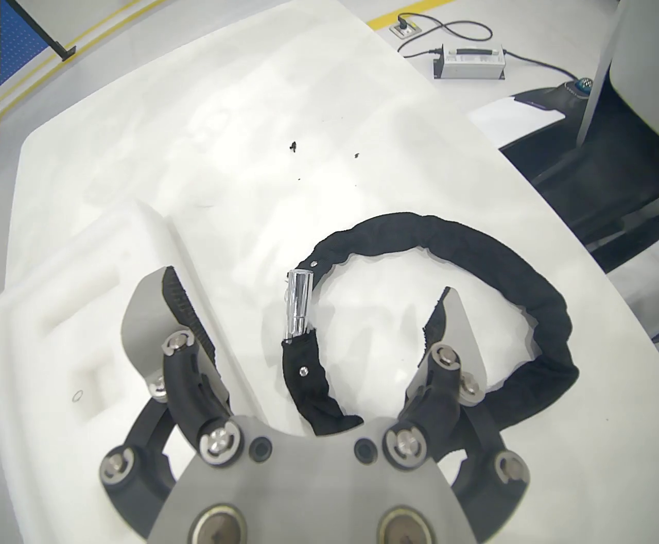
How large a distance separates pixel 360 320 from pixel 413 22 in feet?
5.45

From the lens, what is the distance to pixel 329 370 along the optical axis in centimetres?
20.0

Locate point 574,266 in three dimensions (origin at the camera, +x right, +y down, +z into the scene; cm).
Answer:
(21.8, -0.9, 19.3)

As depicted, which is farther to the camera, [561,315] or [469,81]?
[469,81]

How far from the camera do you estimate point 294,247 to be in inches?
9.46

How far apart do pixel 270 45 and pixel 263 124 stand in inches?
6.43

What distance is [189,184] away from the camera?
0.29 metres

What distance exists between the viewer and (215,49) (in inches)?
14.46

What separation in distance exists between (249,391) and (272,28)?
511mm

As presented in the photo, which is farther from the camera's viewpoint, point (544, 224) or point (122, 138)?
point (122, 138)

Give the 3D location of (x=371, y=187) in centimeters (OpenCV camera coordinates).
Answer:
(5.8, -9.0, 24.8)

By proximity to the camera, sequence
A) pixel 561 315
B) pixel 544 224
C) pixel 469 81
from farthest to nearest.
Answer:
pixel 469 81 → pixel 544 224 → pixel 561 315

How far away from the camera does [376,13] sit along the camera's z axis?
1.23 meters

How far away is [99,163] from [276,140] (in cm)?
25.8

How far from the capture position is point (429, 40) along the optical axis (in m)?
1.08

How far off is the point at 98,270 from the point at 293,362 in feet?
0.68

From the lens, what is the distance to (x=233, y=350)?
218 millimetres

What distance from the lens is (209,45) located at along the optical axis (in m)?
0.37

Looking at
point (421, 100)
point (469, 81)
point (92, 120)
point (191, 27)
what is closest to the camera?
point (421, 100)

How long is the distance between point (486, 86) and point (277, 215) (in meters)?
1.27

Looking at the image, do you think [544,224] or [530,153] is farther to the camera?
[530,153]

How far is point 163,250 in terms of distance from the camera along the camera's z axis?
226 millimetres

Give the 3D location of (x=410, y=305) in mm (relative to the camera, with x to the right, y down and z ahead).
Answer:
(80, 24, 206)
